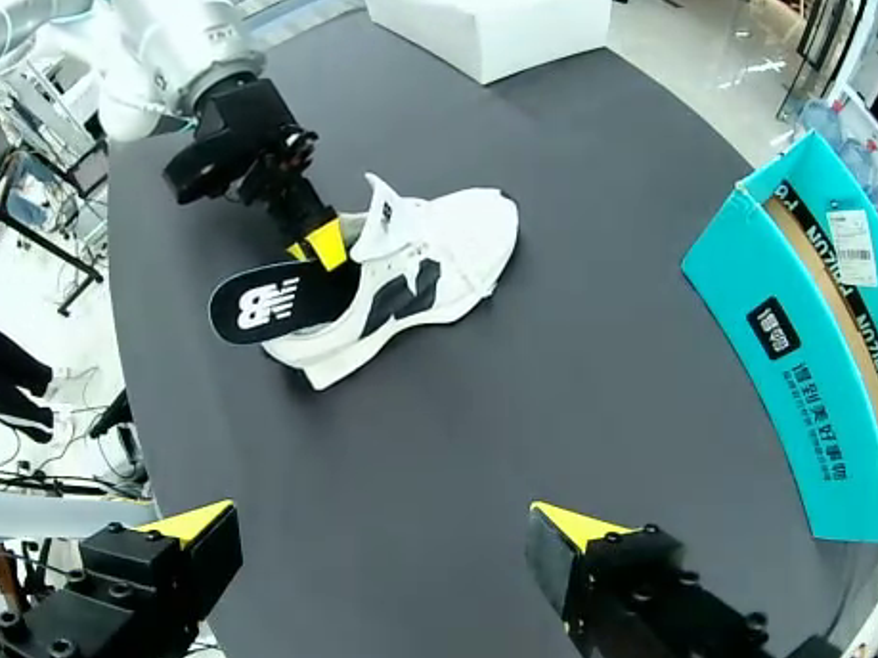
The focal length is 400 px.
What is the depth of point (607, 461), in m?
0.335
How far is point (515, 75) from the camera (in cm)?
49.3
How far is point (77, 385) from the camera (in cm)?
154.4
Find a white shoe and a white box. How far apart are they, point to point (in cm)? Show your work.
White shoe: at (435, 257), depth ≈ 35.7 cm
White box: at (502, 35), depth ≈ 41.4 cm
Gap across the image ≈ 39.2 cm
Depth gap = 41.4 − 35.7 = 5.7 cm
Distance = √(gap across the image² + depth gap²) = √(39.2² + 5.7²) = 39.6 cm
